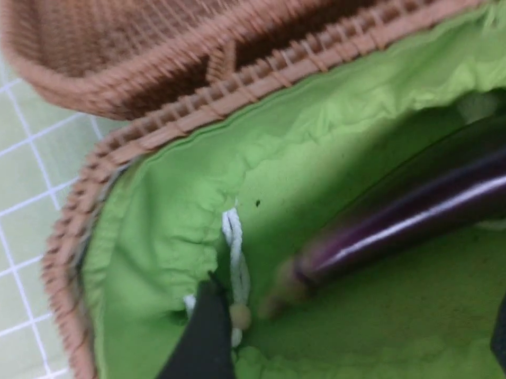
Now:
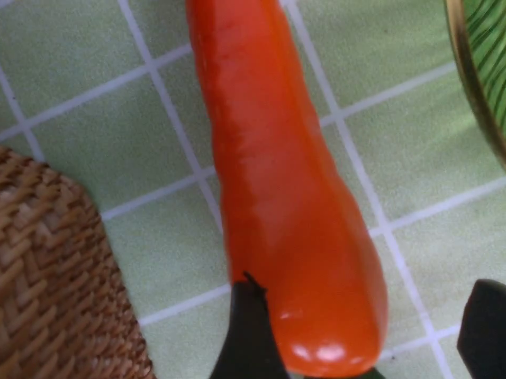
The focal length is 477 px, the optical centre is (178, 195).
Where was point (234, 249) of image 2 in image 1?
out of view
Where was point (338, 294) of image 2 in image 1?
out of view
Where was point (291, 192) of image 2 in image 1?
out of view
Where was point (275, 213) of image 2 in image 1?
out of view
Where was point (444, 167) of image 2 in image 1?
out of view
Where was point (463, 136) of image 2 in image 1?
out of view
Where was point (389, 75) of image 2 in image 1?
out of view
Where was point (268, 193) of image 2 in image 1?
out of view
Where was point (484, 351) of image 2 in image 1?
on the gripper
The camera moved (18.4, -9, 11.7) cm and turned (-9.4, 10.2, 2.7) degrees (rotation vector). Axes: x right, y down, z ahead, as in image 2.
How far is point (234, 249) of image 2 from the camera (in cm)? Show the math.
Same point in image 1: out of view, so can't triangulate
Estimated depth ≈ 12.5 cm
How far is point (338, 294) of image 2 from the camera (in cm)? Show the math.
Same point in image 1: out of view, so can't triangulate
Estimated depth ≈ 11.2 cm
